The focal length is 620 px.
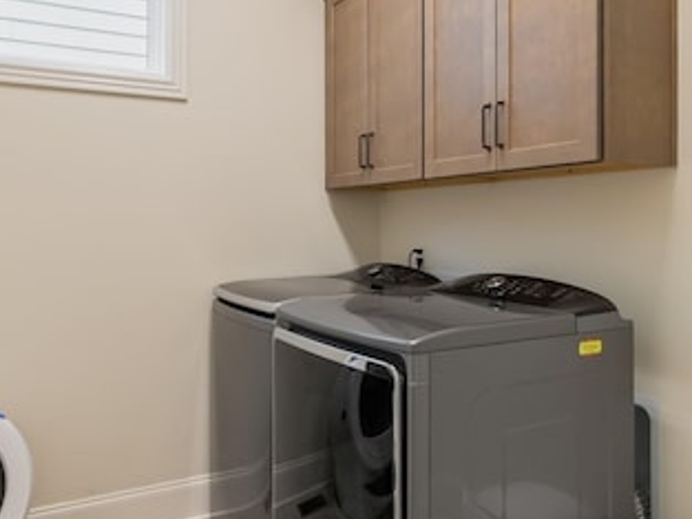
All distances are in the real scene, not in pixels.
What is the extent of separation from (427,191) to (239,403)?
1.18 meters

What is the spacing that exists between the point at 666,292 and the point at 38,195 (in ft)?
6.96

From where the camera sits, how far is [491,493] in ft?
4.70

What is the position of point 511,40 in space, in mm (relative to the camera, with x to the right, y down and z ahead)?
(476, -634, 1748)

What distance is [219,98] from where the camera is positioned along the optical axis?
2568 mm

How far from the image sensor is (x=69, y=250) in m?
2.33

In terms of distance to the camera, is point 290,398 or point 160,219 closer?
point 290,398

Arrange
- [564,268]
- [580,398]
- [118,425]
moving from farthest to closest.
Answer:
[118,425] > [564,268] > [580,398]

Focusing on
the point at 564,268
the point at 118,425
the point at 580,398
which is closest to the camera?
the point at 580,398

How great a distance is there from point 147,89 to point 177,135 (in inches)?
8.5

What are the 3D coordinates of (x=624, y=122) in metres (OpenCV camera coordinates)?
(0.71, -0.35, 1.56)

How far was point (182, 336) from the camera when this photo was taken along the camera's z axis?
100 inches

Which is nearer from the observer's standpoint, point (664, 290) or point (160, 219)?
point (664, 290)

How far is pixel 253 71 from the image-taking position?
264cm

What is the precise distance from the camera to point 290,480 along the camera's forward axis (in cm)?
181

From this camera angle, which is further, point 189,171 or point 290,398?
point 189,171

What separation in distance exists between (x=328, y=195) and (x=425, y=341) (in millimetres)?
1604

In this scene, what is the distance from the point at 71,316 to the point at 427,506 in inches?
63.2

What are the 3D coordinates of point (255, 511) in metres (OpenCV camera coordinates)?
(-0.30, 0.83, 2.11)

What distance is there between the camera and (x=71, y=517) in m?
2.37

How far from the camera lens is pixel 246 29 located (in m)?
2.61

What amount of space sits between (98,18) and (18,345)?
1.33 m

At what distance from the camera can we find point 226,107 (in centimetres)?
258
